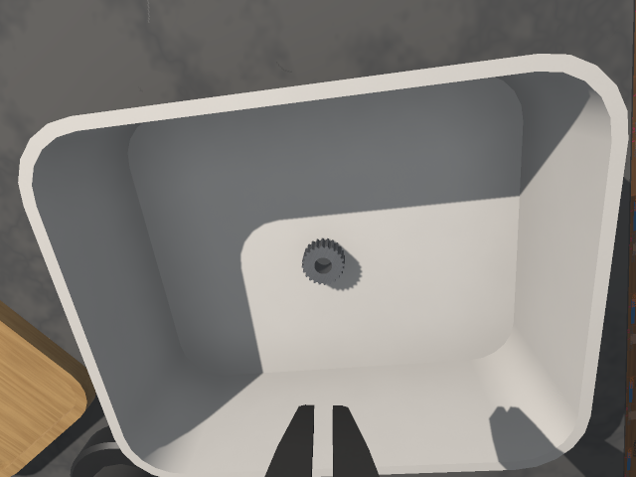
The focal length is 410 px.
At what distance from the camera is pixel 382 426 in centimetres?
22.4

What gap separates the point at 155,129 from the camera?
22.5 cm

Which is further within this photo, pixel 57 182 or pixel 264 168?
pixel 264 168

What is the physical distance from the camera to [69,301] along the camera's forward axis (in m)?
0.179

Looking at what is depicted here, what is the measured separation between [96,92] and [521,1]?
0.220 metres

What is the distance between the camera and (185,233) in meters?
0.246

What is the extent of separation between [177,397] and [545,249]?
222 mm

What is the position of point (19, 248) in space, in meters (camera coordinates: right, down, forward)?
(-0.188, 0.007, 0.261)

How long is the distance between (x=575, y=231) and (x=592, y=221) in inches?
0.54

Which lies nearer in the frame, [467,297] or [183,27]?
[183,27]

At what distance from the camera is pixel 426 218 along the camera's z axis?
234 millimetres

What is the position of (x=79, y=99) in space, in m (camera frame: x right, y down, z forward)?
(-0.129, -0.075, 0.225)

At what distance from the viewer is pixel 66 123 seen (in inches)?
5.94

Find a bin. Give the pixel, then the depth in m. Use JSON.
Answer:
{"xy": [418, 298], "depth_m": 0.252}

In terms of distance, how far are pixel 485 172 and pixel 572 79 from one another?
0.084 meters

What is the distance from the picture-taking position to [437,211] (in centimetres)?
23.2

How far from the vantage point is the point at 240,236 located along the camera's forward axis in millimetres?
245

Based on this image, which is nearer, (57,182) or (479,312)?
(57,182)

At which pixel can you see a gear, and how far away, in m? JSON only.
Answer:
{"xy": [323, 269], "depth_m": 0.241}
